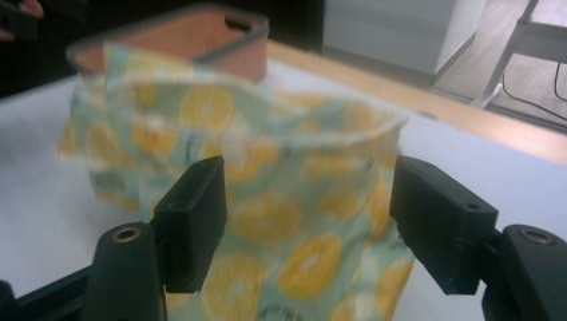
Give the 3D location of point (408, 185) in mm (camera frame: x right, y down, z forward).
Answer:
(39, 7, 89)

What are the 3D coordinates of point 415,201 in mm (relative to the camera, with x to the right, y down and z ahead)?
(40, 12, 86)

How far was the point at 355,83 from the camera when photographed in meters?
0.502

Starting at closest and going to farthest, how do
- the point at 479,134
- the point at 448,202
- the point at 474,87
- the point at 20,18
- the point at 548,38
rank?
the point at 448,202 → the point at 20,18 → the point at 479,134 → the point at 548,38 → the point at 474,87

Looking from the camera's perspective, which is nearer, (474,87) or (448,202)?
(448,202)

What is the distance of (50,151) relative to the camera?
0.389 metres

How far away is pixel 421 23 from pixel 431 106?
4.406 ft

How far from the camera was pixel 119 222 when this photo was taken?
0.300 m

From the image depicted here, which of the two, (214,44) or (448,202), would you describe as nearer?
(448,202)

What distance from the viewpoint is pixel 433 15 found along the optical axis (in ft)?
4.805

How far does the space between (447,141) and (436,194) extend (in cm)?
33.5

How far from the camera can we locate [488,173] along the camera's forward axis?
32.5 cm

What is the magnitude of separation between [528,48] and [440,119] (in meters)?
1.410

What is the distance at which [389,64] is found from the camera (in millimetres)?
1736

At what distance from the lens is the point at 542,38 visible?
1.320 m

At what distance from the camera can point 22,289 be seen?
0.255 m

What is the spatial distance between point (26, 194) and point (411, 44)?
1.764m

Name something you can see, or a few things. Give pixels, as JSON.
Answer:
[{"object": "fabric", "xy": [254, 181]}]
